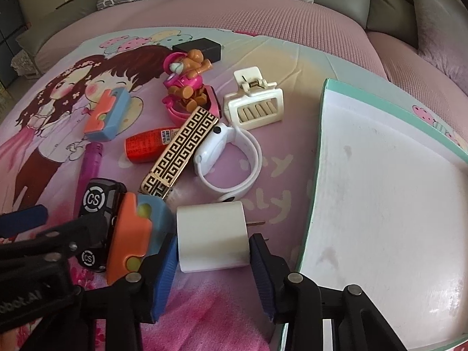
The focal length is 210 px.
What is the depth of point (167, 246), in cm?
10.7
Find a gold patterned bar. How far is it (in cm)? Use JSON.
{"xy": [166, 171], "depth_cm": 14.7}
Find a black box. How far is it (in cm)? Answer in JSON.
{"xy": [210, 49], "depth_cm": 21.8}
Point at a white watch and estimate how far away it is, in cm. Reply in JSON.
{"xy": [221, 134], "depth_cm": 14.5}
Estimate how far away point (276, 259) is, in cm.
9.2
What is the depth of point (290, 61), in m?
0.23
